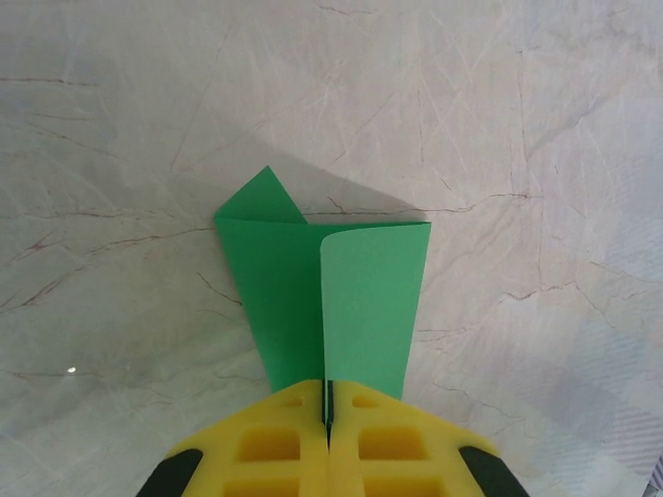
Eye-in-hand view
The Euclidean distance from the marbled table seen at (518, 155) to the spot at pixel (232, 128) measures 0.120 m.
Taking depth into account, the spot at pixel (616, 20) and the spot at pixel (267, 96) are 0.171 m apart.
The distance separating the spot at pixel (640, 134) and the spot at pixel (237, 352) is roughly 0.240 m.
distance from the spot at pixel (181, 392) to the spot at pixel (452, 246) is roughly 0.107 m
